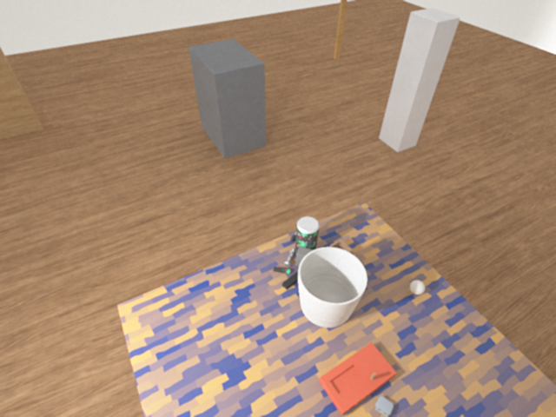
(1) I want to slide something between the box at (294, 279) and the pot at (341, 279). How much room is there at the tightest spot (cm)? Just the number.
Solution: 3.0
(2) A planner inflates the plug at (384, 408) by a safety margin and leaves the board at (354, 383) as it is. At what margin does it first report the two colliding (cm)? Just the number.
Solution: 1.6
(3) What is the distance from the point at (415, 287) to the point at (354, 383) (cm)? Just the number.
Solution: 32.4
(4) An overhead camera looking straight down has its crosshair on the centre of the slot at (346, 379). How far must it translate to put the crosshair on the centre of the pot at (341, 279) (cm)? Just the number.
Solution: 20.8
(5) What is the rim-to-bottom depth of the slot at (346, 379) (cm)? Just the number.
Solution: 0.7
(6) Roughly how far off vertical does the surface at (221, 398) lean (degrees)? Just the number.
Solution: 90
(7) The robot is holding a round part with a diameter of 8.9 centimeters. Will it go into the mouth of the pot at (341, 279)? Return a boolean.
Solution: True
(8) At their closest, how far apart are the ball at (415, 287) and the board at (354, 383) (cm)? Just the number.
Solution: 20.6
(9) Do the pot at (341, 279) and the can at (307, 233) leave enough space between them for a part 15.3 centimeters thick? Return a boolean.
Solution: False
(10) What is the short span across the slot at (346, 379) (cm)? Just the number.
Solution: 3.3
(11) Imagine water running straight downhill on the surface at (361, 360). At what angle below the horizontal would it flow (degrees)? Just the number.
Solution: 0
